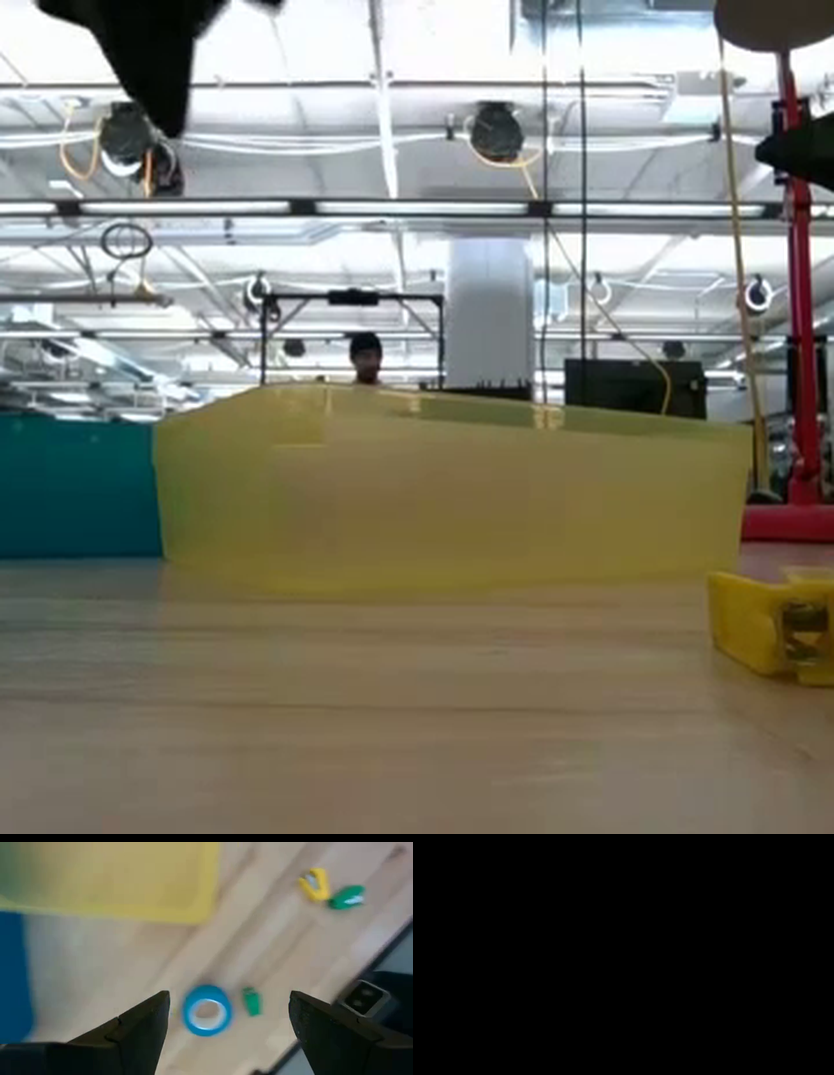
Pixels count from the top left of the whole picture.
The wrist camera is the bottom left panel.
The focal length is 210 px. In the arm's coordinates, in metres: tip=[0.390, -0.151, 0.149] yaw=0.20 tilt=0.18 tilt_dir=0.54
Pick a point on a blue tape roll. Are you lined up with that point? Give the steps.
Blue tape roll: pixel (206, 1011)
Going straight down, the gripper lands at: (195, 940)
Error right in the image ≈ 0.011 m
Error up in the image ≈ -0.088 m
Image right, in the arm's axes = (cos(yaw), sin(yaw)) = (cos(0.20), sin(0.20)) = (0.980, 0.199)
Image up, in the arm's axes = (-sin(yaw), cos(yaw)) = (-0.199, 0.980)
Move = error right × image right + error up × image up = 0.011 × (0.980, 0.199) + (-0.088) × (-0.199, 0.980) = (0.028, -0.084) m
New position = tip + move = (0.390, -0.151) + (0.028, -0.084) = (0.418, -0.235) m
Length of the move = √(0.028² + (-0.084)²) = 0.089 m
Lined up (within 0.02 m)? 0.089 ≥ 0.02, so no
